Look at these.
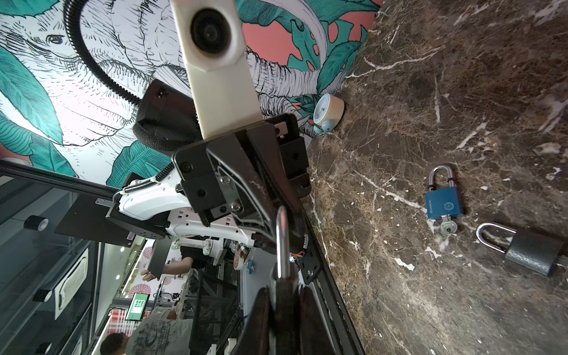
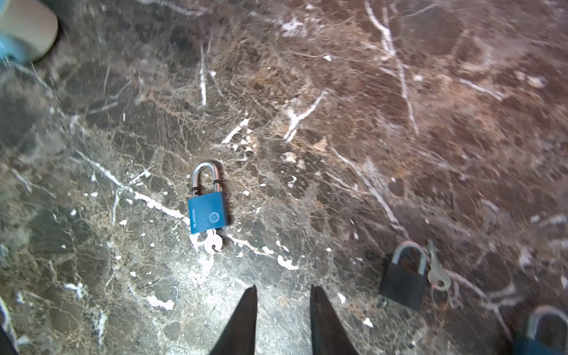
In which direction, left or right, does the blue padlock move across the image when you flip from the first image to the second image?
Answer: Left
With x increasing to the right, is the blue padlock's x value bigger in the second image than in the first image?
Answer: No
